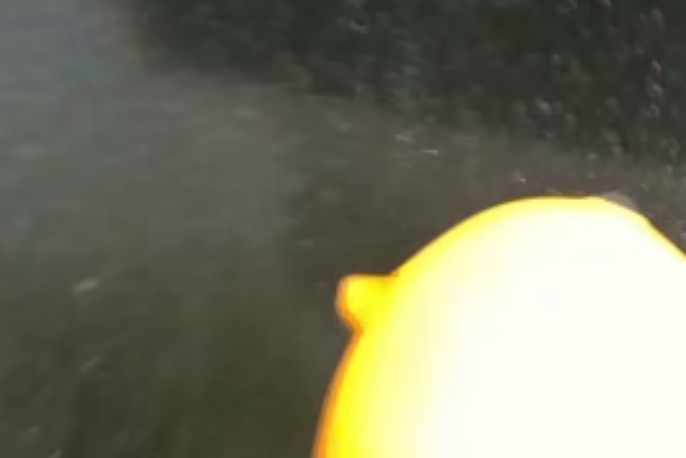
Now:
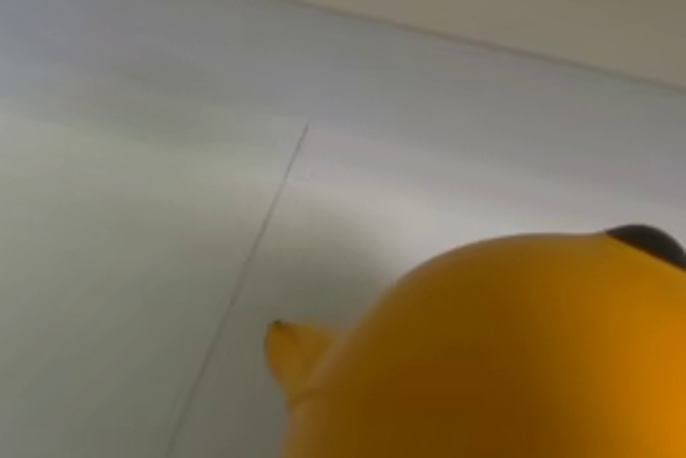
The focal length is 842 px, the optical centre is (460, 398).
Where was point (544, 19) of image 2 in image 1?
out of view
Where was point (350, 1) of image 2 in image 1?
out of view
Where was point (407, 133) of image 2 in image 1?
out of view
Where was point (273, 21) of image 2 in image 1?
out of view
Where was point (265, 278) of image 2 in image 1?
out of view
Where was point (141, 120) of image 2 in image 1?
out of view
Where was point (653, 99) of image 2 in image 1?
out of view
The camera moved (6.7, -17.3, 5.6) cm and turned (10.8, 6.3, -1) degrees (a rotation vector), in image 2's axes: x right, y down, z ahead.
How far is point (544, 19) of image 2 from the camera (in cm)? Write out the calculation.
Match in image 1: out of view, so can't triangulate
Depth ≈ 23.4 cm
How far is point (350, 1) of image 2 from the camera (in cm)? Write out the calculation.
Match in image 1: out of view, so can't triangulate
Depth ≈ 24.6 cm
